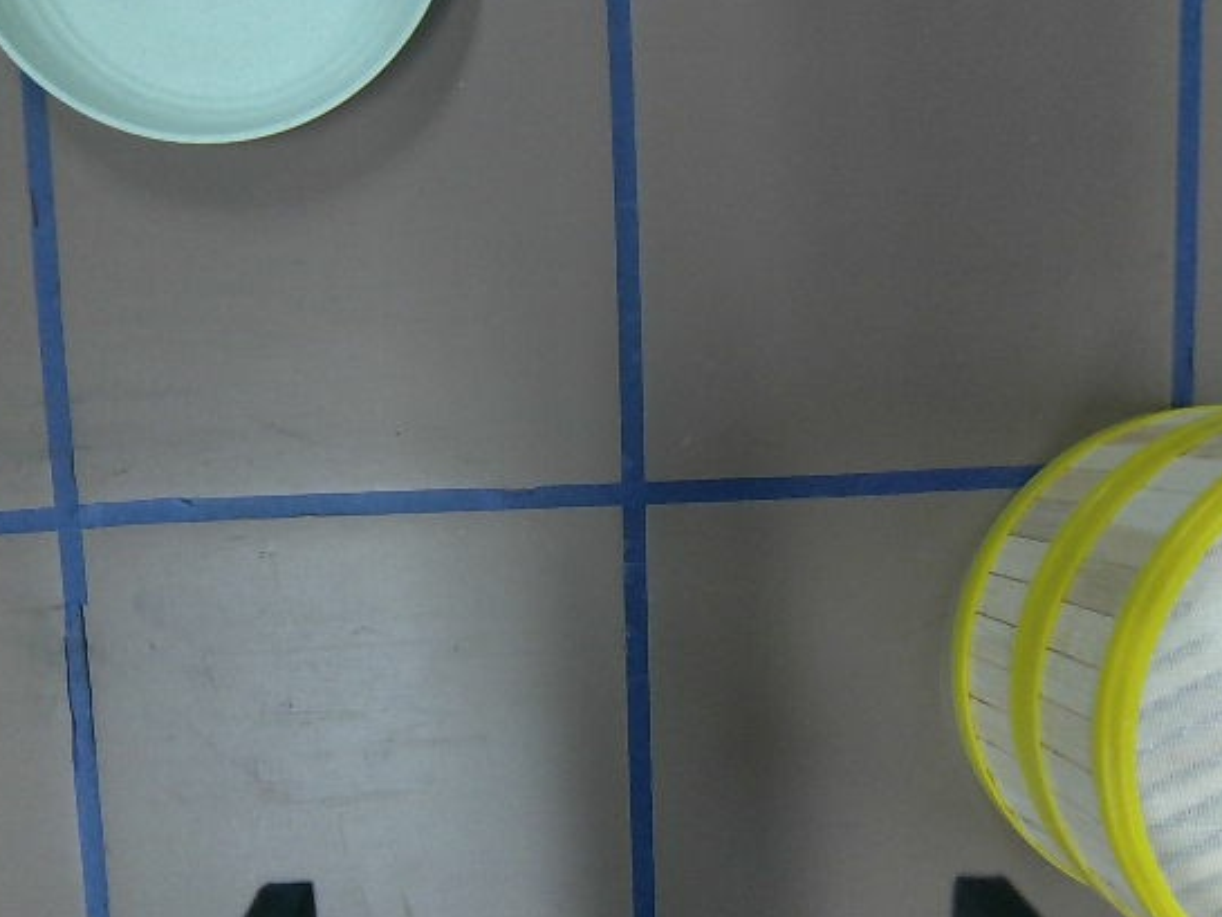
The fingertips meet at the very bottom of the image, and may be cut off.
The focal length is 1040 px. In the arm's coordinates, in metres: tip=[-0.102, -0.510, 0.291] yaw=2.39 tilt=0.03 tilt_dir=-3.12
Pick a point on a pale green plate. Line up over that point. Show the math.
Pale green plate: at (178, 66)
Spot straight below the gripper: (559, 607)
Offset right in the picture ~ -0.153 m
Offset up in the picture ~ 0.227 m
Picture right, in the arm's axes = (cos(yaw), sin(yaw)) = (cos(2.39), sin(2.39)) = (-0.731, 0.683)
Picture up, in the arm's axes = (-sin(yaw), cos(yaw)) = (-0.683, -0.731)
Move = offset right * picture right + offset up * picture up = -0.153 * (-0.731, 0.683) + 0.227 * (-0.683, -0.731) = (-0.043, -0.270) m
Goal = tip + move = (-0.102, -0.510) + (-0.043, -0.270) = (-0.145, -0.780) m
Length of the move = sqrt((-0.043)**2 + (-0.270)**2) = 0.273 m
Lined up before moving (within 0.02 m)? 0.273 >= 0.02, so no
